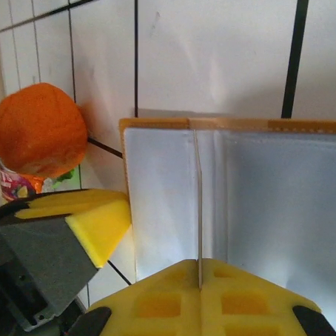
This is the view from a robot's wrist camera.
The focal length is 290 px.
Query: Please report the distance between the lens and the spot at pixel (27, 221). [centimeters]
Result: About 15.3 cm
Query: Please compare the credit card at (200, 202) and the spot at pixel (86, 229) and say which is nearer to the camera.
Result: The credit card at (200, 202)
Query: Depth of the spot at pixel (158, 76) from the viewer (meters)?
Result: About 0.154 m
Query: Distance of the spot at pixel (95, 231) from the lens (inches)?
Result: About 6.4 in
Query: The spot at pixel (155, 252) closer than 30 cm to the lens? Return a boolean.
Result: True
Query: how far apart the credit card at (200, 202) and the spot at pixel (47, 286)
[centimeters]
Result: About 9.7 cm
